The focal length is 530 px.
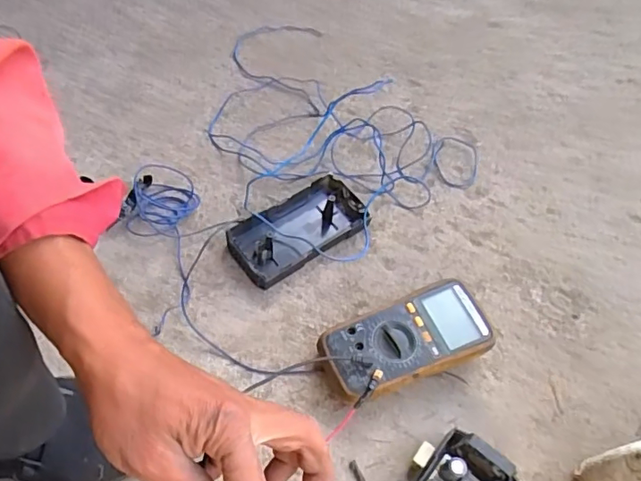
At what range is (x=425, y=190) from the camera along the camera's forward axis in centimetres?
74.0

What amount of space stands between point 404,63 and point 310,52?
15.2 centimetres

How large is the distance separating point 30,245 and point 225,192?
43.4cm

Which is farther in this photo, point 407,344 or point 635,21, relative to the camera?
point 635,21

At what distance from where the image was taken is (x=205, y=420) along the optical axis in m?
0.275

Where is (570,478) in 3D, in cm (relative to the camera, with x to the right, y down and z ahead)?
(25.7, 24.7, 56.0)

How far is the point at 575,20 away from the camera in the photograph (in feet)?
3.174

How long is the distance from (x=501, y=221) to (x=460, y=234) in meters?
0.061

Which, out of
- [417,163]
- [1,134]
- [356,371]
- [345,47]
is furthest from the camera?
[345,47]

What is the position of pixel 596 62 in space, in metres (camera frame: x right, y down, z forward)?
(0.435, -0.281, 0.904)

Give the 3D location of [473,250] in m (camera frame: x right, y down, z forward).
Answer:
(0.191, 0.014, 0.691)

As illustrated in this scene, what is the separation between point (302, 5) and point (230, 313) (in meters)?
0.626

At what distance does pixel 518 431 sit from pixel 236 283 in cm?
35.6

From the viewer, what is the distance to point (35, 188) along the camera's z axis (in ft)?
0.971

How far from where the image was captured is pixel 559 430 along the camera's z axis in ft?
1.925

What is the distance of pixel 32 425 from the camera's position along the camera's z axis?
39.0 centimetres

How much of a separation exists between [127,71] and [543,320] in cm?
69.2

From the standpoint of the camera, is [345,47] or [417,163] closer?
[417,163]

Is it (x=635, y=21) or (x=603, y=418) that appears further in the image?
(x=635, y=21)

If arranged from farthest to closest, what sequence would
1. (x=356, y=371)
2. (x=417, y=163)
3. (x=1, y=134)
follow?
(x=417, y=163), (x=356, y=371), (x=1, y=134)

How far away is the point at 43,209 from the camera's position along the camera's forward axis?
0.958ft

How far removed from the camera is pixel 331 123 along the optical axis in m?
0.784

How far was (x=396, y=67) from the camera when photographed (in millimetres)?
883
